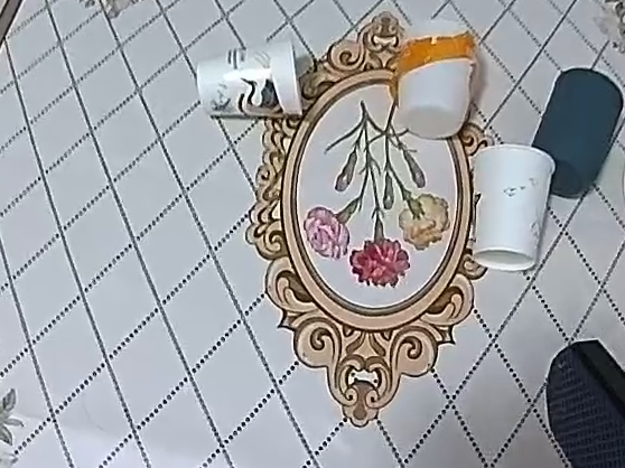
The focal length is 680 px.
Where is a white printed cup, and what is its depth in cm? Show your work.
Location: (250, 81)
Edges: (196, 86), (300, 79)
Size in pixels = sqrt((300 - 196)^2 + (86 - 79)^2) = 104 px
Physical size ≈ 9.5 cm
Depth = focal length * physical size / size in pixels = 680 * 9.5 / 104 = 62.1 cm
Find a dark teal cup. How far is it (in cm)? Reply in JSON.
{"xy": [580, 114], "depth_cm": 58.3}
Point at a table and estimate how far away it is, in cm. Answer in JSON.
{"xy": [147, 392], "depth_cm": 51.1}
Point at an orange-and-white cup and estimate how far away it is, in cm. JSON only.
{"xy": [435, 78], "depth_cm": 60.0}
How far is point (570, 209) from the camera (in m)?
0.59
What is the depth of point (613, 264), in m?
0.56
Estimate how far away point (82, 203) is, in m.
0.61
